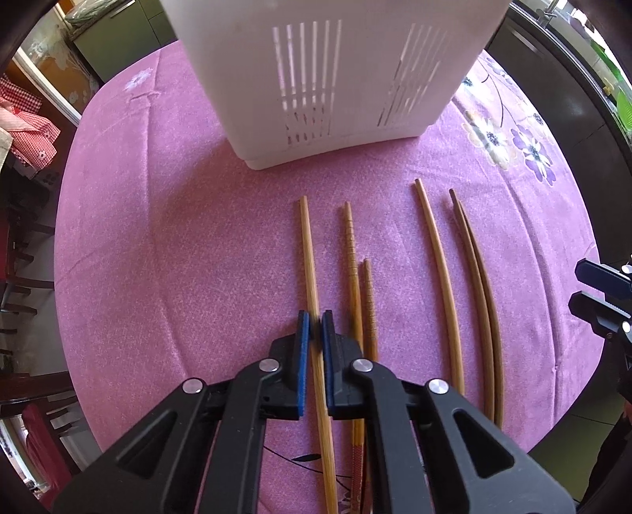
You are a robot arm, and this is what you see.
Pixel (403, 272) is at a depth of 5.3 inches.
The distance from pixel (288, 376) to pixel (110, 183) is 8.2 inches.
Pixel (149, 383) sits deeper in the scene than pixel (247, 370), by 1.8 inches.
